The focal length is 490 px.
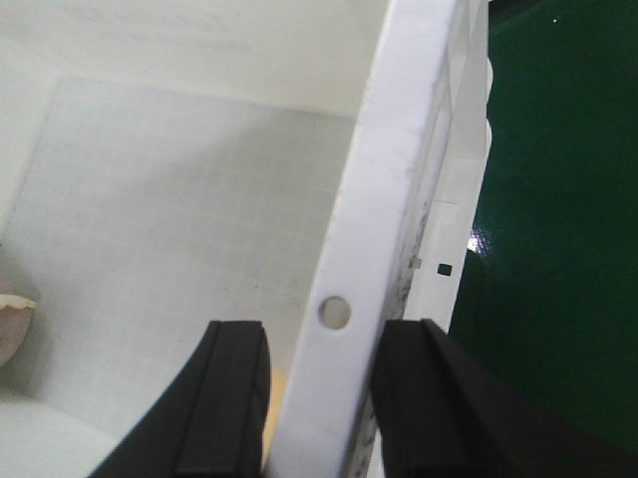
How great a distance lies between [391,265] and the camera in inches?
3.99

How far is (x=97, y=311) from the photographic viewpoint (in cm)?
38.3

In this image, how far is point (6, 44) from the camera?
365 mm

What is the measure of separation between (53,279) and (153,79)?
0.18m

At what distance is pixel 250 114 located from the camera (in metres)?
0.38

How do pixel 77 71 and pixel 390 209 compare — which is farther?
pixel 77 71

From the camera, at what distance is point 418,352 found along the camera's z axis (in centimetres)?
9.9

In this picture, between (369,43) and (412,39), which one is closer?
(412,39)

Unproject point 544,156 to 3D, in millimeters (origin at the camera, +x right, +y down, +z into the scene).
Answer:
(172, -51, 379)

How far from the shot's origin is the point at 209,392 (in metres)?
0.09

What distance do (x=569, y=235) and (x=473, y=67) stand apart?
0.656ft

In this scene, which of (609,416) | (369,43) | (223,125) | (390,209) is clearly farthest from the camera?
(223,125)

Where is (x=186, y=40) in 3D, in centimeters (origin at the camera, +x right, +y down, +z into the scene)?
(-8.6, -11.9, 32.1)

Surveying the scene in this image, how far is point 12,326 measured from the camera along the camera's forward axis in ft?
1.28

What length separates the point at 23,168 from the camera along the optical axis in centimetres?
42.7

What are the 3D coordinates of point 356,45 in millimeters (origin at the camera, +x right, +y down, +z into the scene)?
(20, -97, 268)

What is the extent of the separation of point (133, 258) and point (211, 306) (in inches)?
2.94

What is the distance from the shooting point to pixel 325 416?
9.7 centimetres

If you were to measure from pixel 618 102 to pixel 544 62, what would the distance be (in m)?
0.06

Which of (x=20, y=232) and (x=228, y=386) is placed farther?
(x=20, y=232)

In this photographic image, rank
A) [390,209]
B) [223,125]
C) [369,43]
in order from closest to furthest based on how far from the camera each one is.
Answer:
[390,209], [369,43], [223,125]

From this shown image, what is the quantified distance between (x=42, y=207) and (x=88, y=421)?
6.96 inches

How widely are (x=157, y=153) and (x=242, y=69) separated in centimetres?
10.2
